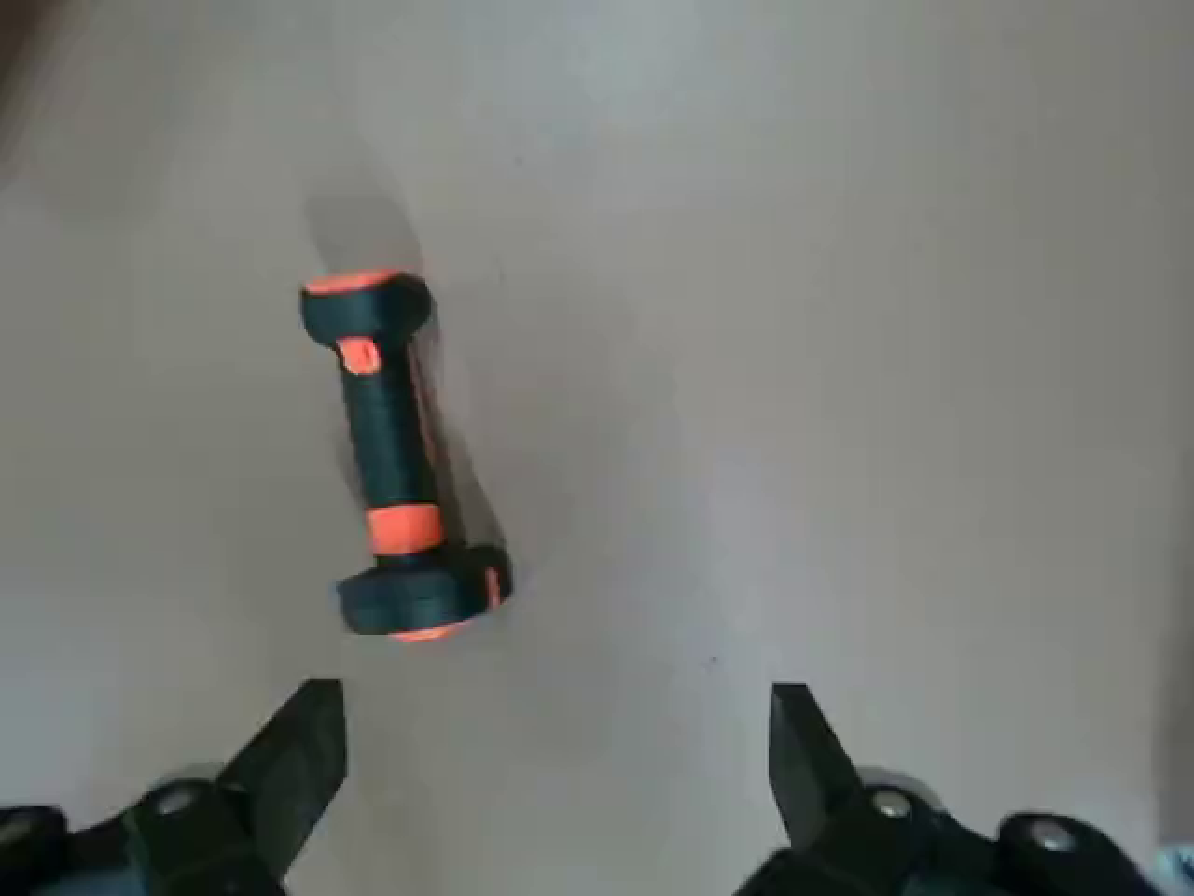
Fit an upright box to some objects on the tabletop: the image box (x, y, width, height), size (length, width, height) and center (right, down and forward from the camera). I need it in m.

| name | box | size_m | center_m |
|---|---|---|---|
| black and orange dumbbell | [300, 271, 211, 371] | [0.178, 0.066, 0.087] | [-0.094, 0.007, 0.350] |

